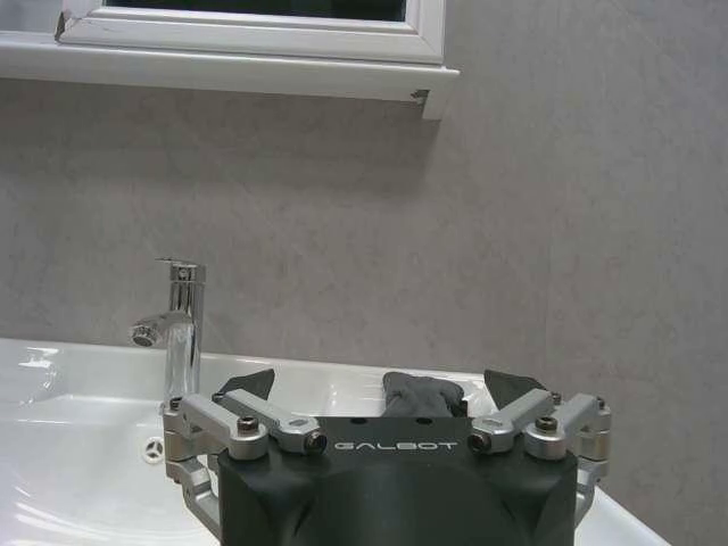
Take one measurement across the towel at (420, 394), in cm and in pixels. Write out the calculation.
Actual size ≈ 10.1 cm
Endpoints: (383, 394), (463, 394)
Size in the image = 463 - 383 = 80 px
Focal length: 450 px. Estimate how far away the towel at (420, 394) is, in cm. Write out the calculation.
Depth = focal length * actual size / size in the image = 450 * 10.1 / 80 = 56.8 cm
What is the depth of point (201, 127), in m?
0.658
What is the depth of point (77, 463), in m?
0.505
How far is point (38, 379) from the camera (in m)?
0.595
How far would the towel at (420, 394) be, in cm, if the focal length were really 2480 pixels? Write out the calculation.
Depth = focal length * actual size / size in the image = 2480 * 10.1 / 80 = 313.1 cm
